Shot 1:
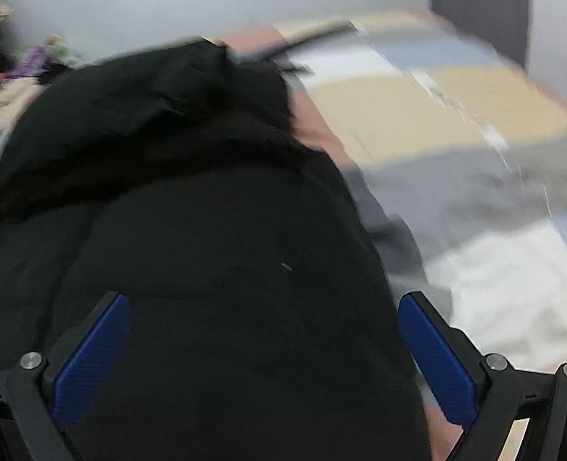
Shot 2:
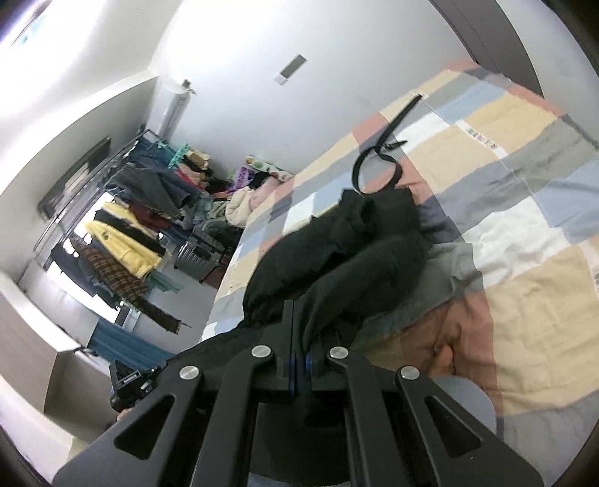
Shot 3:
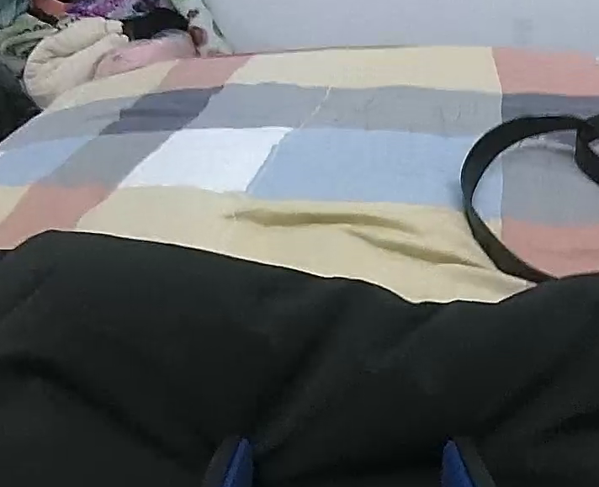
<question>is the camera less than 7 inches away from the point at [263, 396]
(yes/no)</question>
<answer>yes</answer>
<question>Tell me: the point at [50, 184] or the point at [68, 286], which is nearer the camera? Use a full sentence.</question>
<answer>Weighing the point at [50, 184] against the point at [68, 286] for camera distance, the nearer is the point at [68, 286].</answer>
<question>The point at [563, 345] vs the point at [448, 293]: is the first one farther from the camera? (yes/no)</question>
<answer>no</answer>
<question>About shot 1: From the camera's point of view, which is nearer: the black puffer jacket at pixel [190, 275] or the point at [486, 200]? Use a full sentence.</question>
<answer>Weighing the black puffer jacket at pixel [190, 275] against the point at [486, 200] for camera distance, the nearer is the black puffer jacket at pixel [190, 275].</answer>
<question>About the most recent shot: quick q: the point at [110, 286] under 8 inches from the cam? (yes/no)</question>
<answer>yes</answer>
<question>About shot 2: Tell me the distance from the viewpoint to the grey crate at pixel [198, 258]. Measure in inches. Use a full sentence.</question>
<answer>The grey crate at pixel [198, 258] sits 89.3 inches from the camera.</answer>
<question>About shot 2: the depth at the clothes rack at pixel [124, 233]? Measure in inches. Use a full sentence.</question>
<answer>The camera is separated from the clothes rack at pixel [124, 233] by 52.5 inches.</answer>
